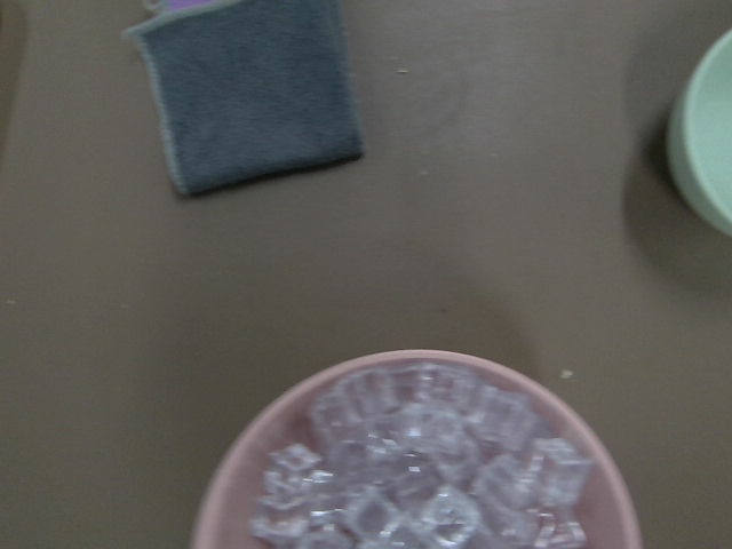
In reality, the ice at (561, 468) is 2.5 cm wide.
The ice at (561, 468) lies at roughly 26.1 cm from the camera.
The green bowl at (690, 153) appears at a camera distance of 29.3 cm.
